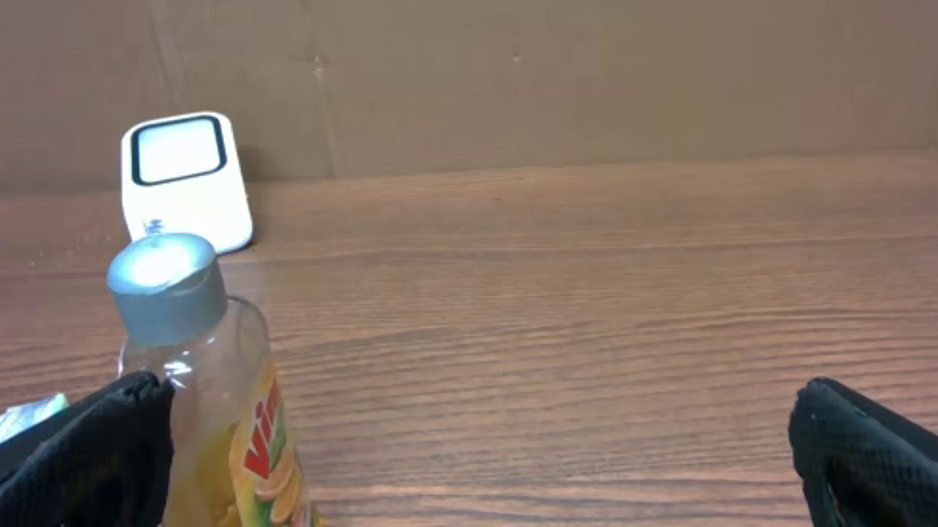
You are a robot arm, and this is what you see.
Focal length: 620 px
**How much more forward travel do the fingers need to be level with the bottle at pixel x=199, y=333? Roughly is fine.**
Roughly 8 cm

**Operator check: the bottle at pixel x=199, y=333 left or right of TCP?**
Left

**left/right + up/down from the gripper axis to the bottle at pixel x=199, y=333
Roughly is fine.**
Left by 9 cm, then down by 5 cm

